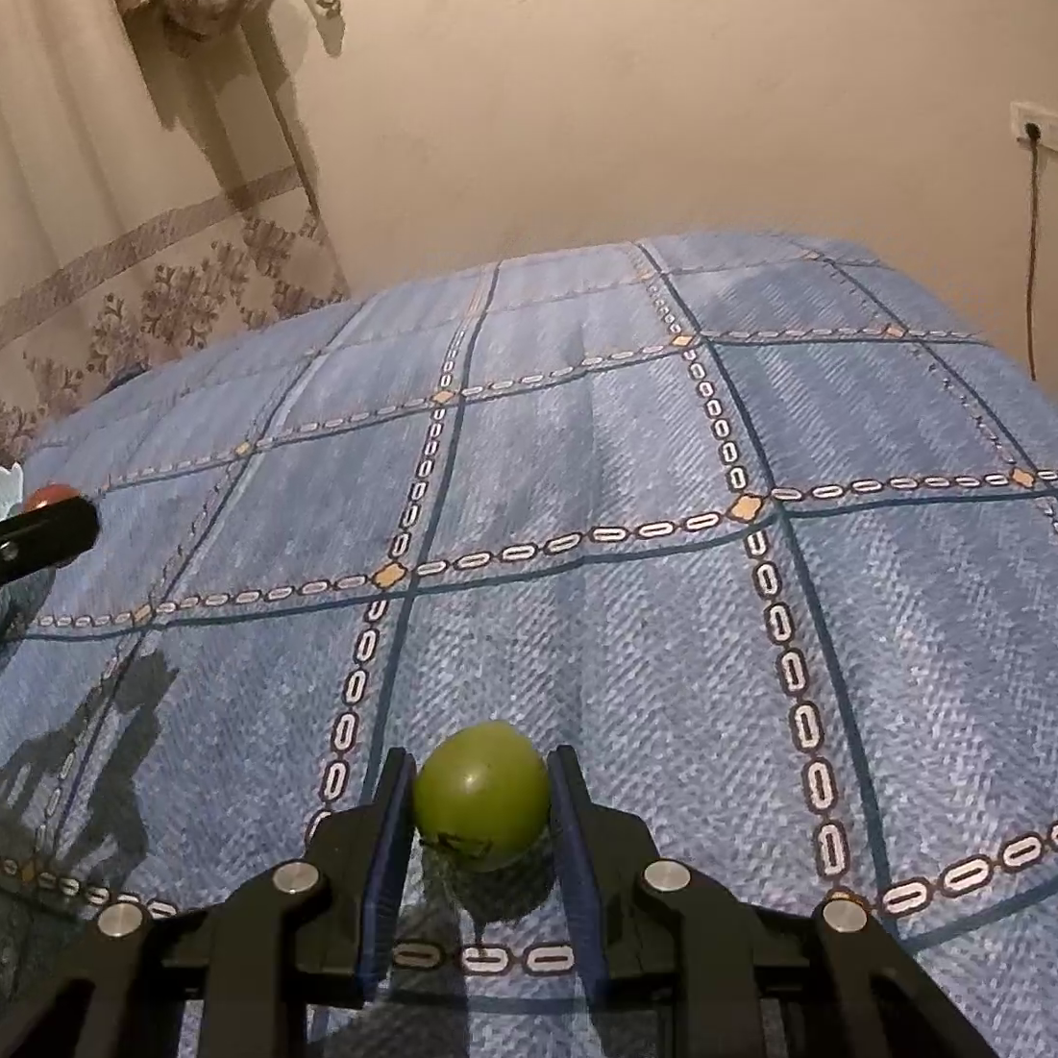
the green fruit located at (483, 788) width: 0.026 m
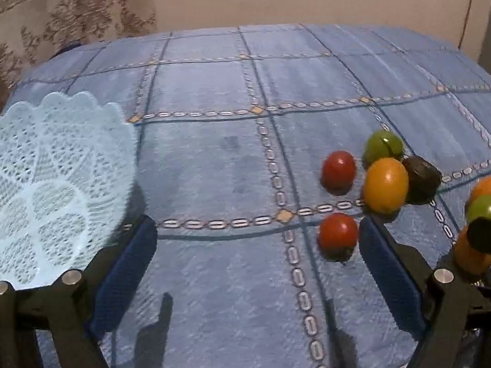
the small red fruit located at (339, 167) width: 0.026 m
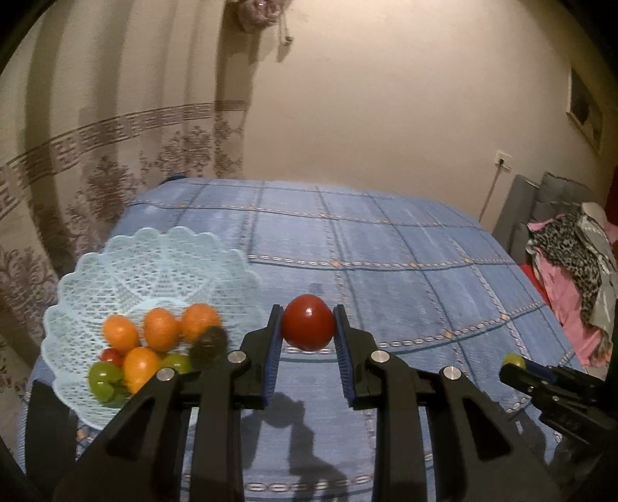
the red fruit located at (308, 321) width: 0.027 m
